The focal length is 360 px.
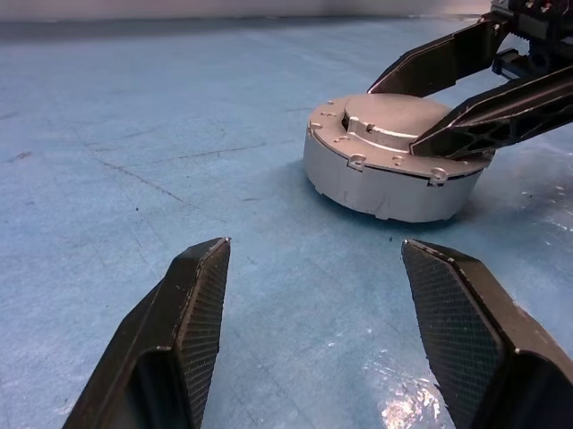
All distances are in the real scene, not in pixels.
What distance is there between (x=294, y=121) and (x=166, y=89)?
11.9cm

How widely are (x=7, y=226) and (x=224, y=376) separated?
12.4 cm

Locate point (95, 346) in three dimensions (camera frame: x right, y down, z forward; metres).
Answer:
(-0.063, 0.043, 0.115)

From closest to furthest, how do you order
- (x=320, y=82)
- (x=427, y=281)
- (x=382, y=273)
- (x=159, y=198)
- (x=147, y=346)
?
1. (x=147, y=346)
2. (x=427, y=281)
3. (x=382, y=273)
4. (x=159, y=198)
5. (x=320, y=82)

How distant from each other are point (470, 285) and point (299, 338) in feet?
0.220

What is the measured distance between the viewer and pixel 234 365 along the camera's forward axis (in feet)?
0.373

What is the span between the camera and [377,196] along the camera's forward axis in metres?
0.164

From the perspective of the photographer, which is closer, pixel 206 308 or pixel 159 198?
pixel 206 308

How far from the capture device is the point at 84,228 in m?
0.159

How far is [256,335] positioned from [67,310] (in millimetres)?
68

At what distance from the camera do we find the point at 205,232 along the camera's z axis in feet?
0.532

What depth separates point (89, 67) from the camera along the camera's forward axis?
13.14 inches

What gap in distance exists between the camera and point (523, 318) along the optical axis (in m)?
0.066

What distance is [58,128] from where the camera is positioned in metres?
0.232

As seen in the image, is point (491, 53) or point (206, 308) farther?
point (491, 53)

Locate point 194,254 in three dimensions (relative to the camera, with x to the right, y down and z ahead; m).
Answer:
(-0.023, 0.009, 0.088)

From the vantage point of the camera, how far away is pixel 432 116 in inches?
7.17

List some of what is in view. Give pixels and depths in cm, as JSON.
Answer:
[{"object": "housing", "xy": [390, 170], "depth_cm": 15.4}]
